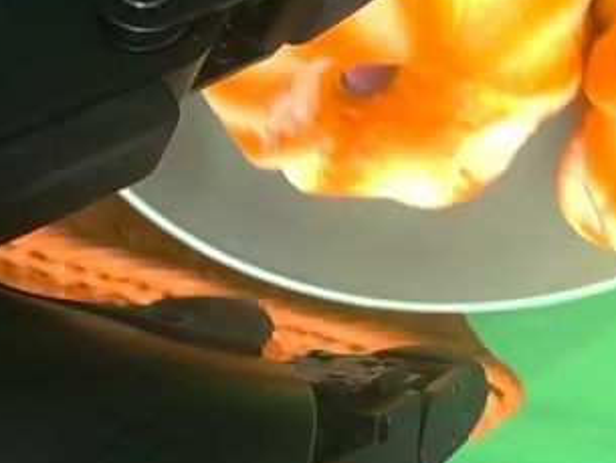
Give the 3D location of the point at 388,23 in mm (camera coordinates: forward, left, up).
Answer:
(176, -18, 47)

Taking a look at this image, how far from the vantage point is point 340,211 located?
27.3cm

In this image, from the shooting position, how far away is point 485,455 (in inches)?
22.72

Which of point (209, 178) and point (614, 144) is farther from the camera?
point (209, 178)

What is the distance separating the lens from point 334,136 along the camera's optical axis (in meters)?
0.211

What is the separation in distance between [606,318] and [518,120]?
0.255 meters

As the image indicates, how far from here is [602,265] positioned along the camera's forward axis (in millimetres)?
254

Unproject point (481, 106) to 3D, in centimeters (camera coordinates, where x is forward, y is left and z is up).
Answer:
(19.7, -4.4, 3.2)

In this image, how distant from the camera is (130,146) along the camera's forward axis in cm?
8.3

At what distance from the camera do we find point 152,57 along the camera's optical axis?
0.267 feet

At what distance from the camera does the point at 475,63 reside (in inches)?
7.32

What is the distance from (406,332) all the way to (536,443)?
0.985 feet

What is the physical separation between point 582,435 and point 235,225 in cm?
37.1

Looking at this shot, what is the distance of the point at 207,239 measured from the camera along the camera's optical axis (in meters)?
0.260

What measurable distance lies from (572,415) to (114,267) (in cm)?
35.8

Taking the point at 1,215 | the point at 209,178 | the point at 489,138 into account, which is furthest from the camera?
the point at 209,178

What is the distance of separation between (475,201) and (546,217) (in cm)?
2.4

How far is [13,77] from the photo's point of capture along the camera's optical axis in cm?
7.4

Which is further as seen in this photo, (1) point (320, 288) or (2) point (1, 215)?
(1) point (320, 288)

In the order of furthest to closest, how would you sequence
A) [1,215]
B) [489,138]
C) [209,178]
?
[209,178] > [489,138] > [1,215]

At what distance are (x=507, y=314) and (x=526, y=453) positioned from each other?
0.186 meters

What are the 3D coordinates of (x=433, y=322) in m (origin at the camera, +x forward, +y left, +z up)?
(0.310, -0.049, -0.036)
